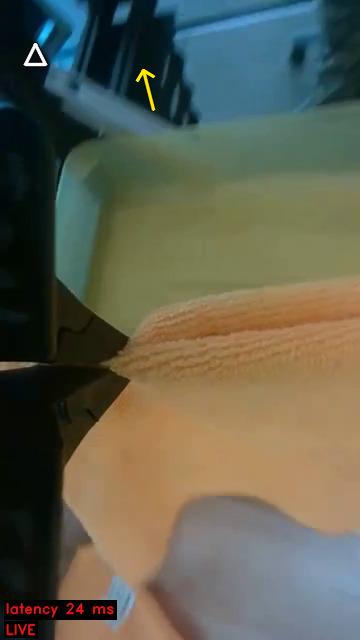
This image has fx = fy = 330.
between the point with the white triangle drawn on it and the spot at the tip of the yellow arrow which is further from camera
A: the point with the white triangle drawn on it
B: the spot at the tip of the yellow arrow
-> B
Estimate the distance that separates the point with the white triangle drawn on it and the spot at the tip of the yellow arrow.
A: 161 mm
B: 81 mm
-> A
